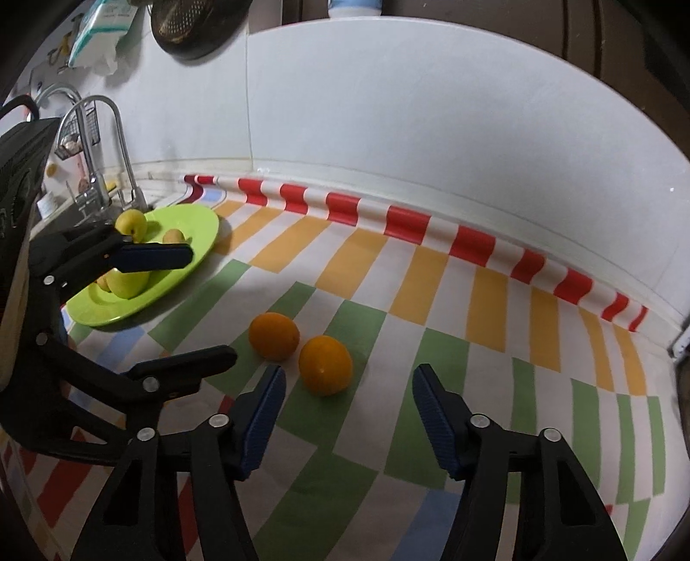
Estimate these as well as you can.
1. Looking at this photo, what's the depth of the spot at pixel x=132, y=405?
7.1cm
2. What's the spatial distance between the spot at pixel x=345, y=224 and the spot at pixel x=308, y=231?
4.4cm
3. How far is it from the spot at pixel x=132, y=405 over to the spot at pixel x=273, y=413?
5.9cm
4. Find the depth of the spot at pixel x=353, y=412.
15.2cm
